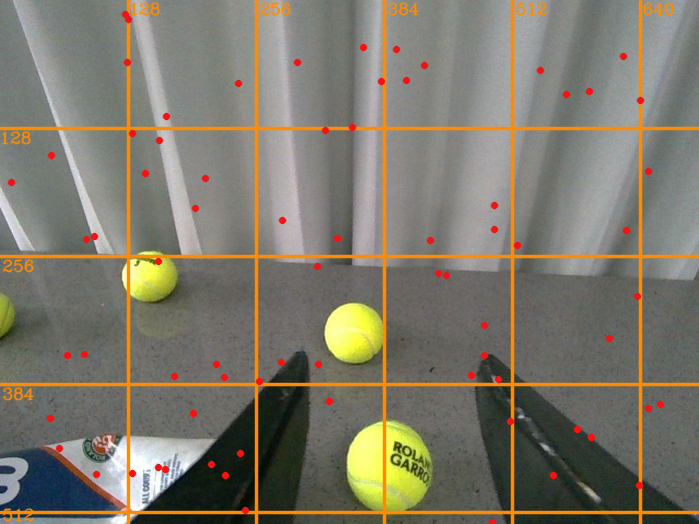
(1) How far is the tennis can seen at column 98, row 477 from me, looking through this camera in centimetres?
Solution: 30.5
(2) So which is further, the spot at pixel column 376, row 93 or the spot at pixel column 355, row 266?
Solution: spot at pixel column 355, row 266
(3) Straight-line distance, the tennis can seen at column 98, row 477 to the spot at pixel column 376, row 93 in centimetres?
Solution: 48.8
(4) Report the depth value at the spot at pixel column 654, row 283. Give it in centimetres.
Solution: 65.7
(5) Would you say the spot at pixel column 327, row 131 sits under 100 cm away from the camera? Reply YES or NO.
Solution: YES
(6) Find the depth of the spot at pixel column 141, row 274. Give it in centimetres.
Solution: 55.9
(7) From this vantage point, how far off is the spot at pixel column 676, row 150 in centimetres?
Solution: 59.4
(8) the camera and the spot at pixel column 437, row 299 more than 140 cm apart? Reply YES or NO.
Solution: NO
